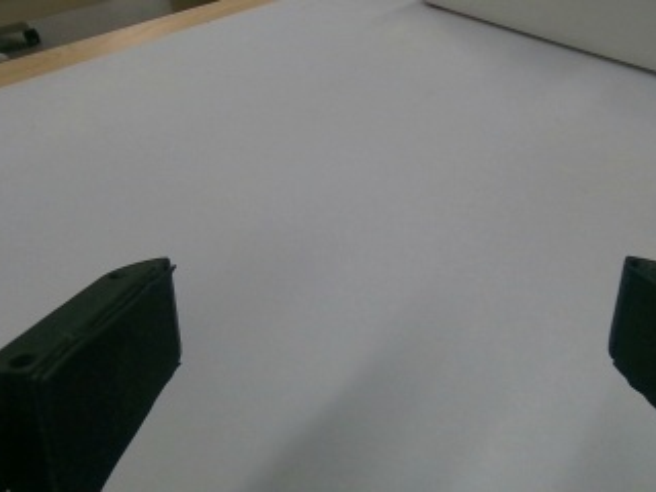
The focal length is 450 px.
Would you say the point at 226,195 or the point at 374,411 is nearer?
the point at 374,411

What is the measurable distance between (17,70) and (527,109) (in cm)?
40.5

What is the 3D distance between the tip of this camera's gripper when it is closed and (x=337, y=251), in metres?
0.098

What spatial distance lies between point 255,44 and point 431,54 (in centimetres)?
14.6

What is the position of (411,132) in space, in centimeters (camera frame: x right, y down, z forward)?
(5.3, -7.2, 28.0)

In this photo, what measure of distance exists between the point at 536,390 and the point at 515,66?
0.275 meters

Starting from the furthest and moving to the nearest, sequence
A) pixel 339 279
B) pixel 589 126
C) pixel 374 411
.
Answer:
pixel 589 126
pixel 339 279
pixel 374 411

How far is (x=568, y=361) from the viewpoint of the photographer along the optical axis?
6.62 inches

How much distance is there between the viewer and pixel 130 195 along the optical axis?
240 mm

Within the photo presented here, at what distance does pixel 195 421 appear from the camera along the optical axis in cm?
15.6

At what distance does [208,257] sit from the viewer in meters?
0.208

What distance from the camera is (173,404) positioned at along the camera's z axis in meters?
0.159

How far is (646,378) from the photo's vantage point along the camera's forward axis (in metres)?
0.080

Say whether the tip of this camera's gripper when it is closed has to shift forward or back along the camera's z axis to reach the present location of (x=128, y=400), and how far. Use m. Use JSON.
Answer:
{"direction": "back", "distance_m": 0.040}

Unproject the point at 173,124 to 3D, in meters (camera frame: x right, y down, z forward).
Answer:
(-0.098, -0.078, 0.288)

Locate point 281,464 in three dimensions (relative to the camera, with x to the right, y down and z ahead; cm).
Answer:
(-1.5, 7.1, 14.5)

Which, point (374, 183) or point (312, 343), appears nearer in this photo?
point (312, 343)

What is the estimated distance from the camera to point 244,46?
0.369 m

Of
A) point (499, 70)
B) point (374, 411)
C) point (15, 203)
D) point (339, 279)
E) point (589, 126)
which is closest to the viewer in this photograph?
point (374, 411)

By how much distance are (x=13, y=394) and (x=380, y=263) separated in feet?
0.532

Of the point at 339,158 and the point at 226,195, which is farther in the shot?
the point at 339,158

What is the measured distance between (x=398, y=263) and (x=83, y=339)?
156 mm

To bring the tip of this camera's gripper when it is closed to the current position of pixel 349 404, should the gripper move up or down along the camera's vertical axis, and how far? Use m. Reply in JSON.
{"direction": "down", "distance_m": 0.049}

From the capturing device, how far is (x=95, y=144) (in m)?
0.273

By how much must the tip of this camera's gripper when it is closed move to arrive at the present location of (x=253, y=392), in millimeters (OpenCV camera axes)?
(-41, 46, 50)

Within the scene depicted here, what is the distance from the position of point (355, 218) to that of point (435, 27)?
0.262 m

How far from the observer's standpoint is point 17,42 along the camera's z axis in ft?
5.779
